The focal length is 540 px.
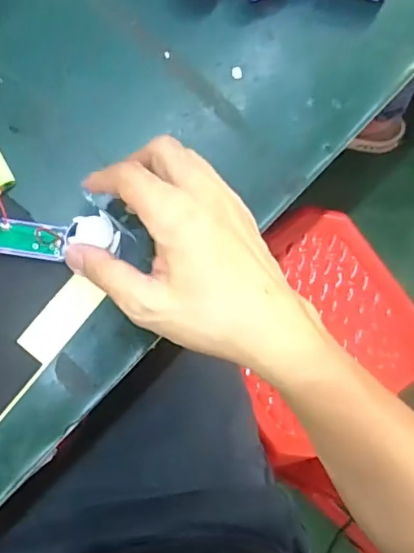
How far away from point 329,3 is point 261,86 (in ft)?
0.279

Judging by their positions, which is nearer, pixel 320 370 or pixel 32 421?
pixel 320 370

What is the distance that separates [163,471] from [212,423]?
0.071 meters

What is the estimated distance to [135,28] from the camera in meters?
0.421

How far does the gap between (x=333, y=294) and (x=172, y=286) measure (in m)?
0.514

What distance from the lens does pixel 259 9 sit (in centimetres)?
44.3

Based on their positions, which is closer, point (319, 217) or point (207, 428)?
point (207, 428)

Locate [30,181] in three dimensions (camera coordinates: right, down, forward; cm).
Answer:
(-12.8, -6.8, 38.7)

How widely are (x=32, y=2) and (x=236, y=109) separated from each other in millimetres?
167

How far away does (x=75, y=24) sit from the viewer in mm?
410

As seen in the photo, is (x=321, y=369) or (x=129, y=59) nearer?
(x=321, y=369)

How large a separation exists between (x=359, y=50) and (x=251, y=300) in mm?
255

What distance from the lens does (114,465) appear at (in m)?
0.532

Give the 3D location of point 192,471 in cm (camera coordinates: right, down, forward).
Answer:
(-1.5, 19.7, 53.2)

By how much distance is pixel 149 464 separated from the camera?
536 mm

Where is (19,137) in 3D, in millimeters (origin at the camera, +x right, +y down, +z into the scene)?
(-137, -100, 389)

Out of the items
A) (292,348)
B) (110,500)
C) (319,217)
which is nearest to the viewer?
(292,348)

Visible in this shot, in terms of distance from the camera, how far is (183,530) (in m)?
0.507

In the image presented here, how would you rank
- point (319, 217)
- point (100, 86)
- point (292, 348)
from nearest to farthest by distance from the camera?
point (292, 348), point (100, 86), point (319, 217)

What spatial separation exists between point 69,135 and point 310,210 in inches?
17.34

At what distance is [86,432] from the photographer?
0.537m

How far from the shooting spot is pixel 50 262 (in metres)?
0.367

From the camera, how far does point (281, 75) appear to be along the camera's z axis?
1.434 feet
